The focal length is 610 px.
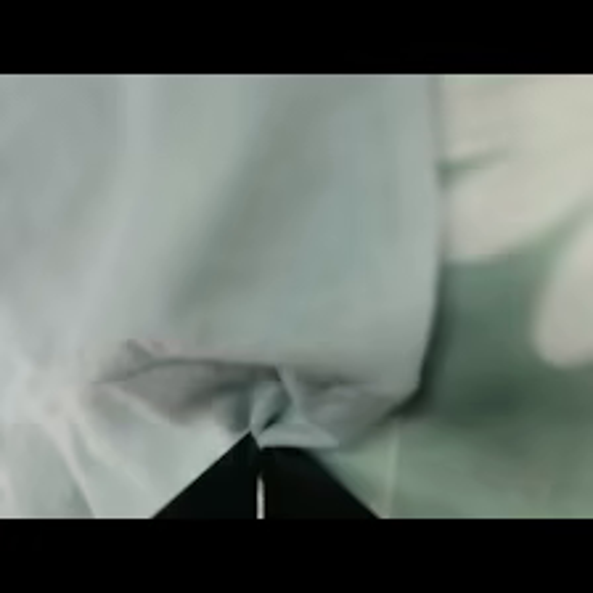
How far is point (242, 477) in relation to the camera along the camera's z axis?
15.4 cm

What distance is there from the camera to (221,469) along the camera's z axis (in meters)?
0.158

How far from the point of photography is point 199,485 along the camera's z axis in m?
0.147
